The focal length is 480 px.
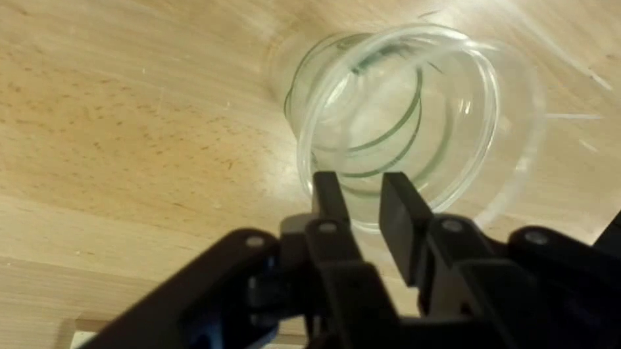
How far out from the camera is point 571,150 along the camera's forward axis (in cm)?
45.8

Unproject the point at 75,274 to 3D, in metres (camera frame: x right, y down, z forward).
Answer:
(-0.165, 0.070, 0.329)

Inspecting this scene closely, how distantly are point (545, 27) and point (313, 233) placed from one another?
34.7 cm

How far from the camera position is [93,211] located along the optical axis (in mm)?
317

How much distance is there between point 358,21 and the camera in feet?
1.09

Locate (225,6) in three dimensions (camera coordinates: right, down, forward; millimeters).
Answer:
(-52, -103, 296)

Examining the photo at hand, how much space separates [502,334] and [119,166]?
279mm

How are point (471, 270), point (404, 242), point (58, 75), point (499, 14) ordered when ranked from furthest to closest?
point (499, 14) > point (58, 75) > point (404, 242) > point (471, 270)

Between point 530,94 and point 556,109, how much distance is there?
0.129ft

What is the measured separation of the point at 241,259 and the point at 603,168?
47.9 cm

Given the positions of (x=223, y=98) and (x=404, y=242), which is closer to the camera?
(x=404, y=242)

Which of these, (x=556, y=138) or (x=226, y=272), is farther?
(x=556, y=138)

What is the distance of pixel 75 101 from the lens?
28.3 centimetres

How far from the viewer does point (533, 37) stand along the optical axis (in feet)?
1.28

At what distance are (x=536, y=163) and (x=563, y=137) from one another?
0.107ft

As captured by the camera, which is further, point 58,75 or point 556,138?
point 556,138

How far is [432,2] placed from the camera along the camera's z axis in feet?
1.13

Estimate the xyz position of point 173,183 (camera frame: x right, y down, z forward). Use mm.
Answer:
(-96, 6, 332)

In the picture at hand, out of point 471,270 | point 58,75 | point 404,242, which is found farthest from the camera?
point 58,75

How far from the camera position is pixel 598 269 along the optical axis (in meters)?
0.11

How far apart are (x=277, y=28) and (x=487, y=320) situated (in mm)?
260

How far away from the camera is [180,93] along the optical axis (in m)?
0.31

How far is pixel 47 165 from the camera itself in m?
0.29
